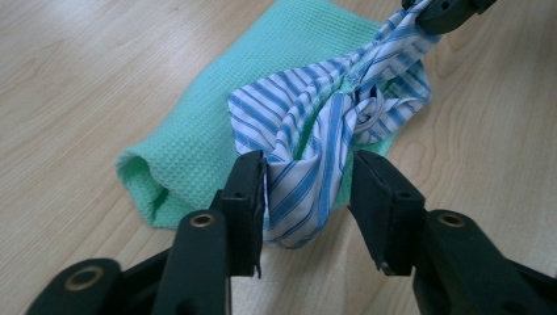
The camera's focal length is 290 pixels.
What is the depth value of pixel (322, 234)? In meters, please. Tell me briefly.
Close to 0.139 m.
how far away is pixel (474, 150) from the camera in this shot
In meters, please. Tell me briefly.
Around 0.154 m.
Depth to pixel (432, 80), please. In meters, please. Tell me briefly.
Around 0.179 m.
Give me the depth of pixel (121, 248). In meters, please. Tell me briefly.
Maybe 0.143 m.
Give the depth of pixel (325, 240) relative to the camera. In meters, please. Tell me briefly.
It's 0.137 m away.
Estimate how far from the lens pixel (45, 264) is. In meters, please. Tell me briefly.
Around 0.142 m.
